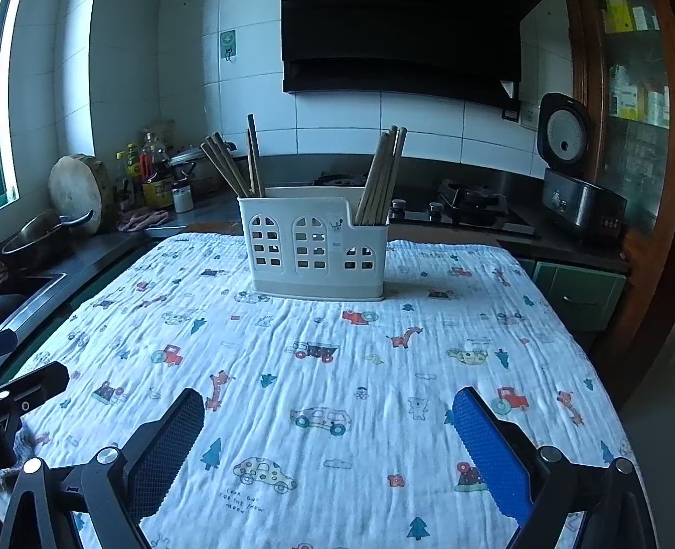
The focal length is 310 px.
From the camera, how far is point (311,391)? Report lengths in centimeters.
27.7cm
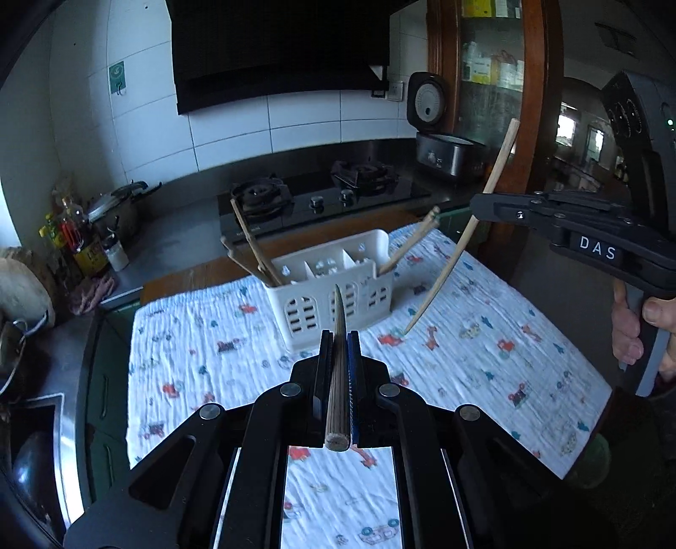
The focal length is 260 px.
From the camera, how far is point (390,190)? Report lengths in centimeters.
93.0cm
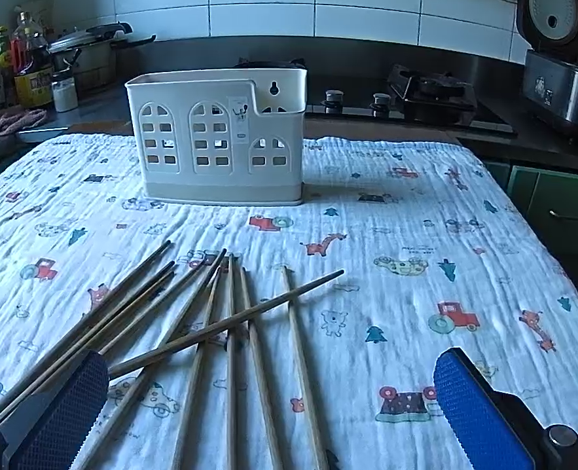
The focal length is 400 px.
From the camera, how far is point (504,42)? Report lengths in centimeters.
107.5cm
